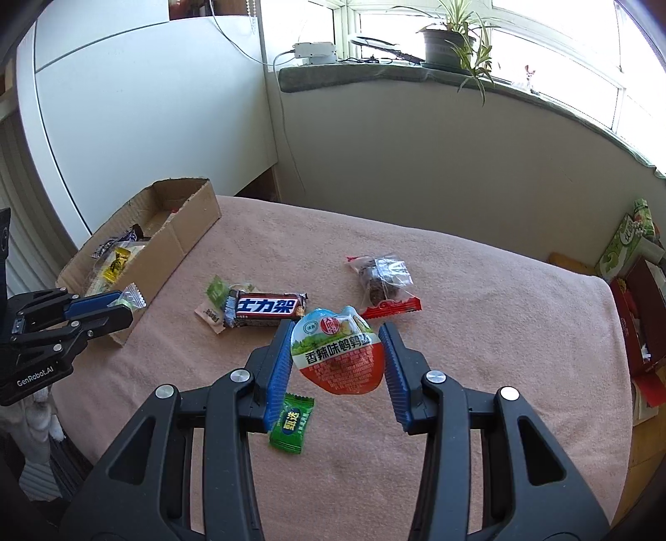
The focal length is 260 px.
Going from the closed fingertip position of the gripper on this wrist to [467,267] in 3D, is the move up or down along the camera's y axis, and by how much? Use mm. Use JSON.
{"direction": "up", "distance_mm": 31}

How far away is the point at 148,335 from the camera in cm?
21.8

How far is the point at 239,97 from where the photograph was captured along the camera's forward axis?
56.4 centimetres

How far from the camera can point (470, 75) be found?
0.439 metres

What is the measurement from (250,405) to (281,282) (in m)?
0.203

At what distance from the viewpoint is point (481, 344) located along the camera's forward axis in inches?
7.69

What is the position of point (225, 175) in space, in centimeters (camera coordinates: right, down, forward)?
(-29.5, -23.7, 62.8)

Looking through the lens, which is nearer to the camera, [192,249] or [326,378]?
[326,378]

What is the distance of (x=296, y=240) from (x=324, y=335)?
0.217 metres

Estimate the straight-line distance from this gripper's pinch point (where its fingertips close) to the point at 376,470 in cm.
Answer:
11.1

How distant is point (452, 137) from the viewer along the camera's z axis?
54.4 cm

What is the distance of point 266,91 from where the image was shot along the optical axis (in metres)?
0.646

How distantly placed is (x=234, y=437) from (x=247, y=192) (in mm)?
890

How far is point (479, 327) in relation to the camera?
20.8cm

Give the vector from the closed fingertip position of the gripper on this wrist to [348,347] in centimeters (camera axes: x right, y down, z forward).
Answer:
(0.5, 0.0, -2.4)

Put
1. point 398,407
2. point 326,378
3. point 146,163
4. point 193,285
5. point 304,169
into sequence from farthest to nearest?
point 304,169 → point 146,163 → point 193,285 → point 326,378 → point 398,407

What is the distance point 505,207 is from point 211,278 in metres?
0.720

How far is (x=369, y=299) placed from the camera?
231mm

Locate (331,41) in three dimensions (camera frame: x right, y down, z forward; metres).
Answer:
(-0.006, -0.672, 0.566)

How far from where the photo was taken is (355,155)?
2.253ft

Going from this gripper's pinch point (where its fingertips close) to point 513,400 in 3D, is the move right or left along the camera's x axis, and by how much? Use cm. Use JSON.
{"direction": "right", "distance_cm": 5.7}

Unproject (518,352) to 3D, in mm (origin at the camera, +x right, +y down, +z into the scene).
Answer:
(171, 83, 182)

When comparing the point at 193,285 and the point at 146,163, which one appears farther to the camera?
the point at 146,163

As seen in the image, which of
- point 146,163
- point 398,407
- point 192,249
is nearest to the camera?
point 398,407

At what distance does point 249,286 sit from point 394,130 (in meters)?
0.560

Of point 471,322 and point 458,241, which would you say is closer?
point 471,322

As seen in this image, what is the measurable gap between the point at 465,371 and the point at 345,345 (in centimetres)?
14.1
